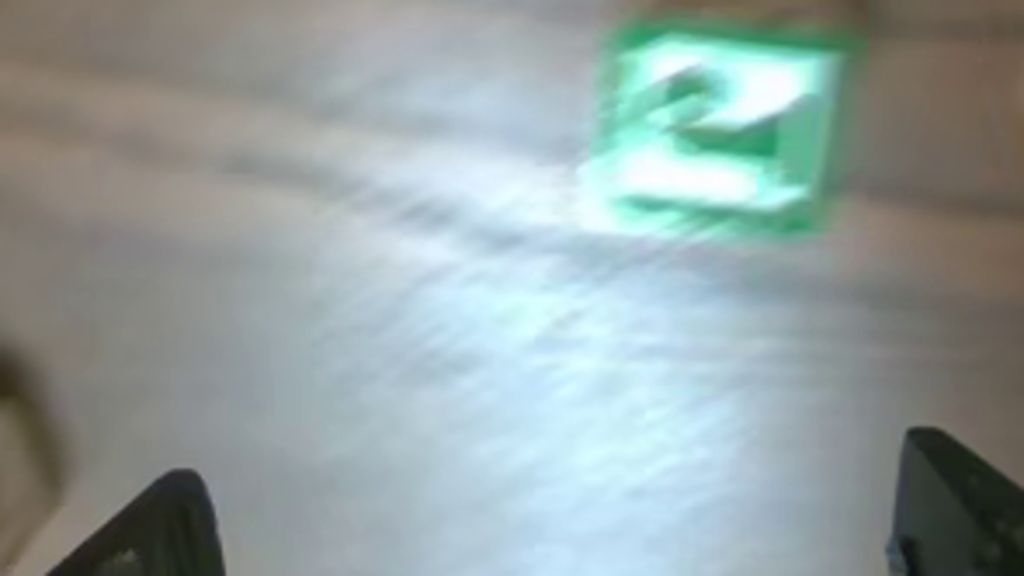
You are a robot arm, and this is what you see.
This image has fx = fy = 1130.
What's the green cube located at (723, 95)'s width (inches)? Width-wise, the green cube located at (723, 95) comes in at 1.2in.
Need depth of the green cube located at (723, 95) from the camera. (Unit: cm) The distance from the camera to the green cube located at (723, 95) is 14.4cm.
